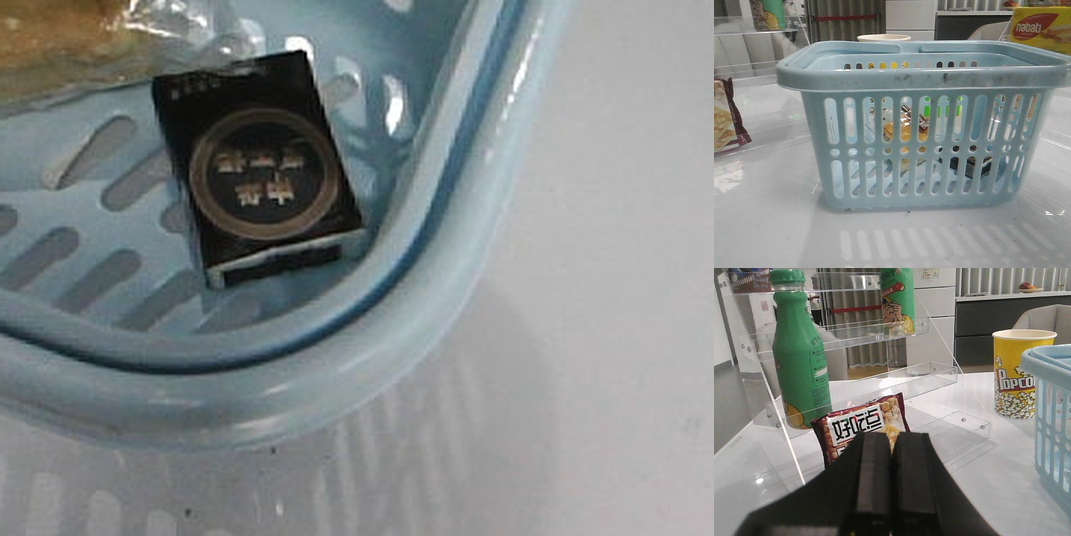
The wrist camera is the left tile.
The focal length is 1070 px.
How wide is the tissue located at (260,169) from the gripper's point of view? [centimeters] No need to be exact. Somewhere near 5 centimeters.
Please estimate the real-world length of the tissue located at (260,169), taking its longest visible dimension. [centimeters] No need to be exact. Estimated 8 centimeters.
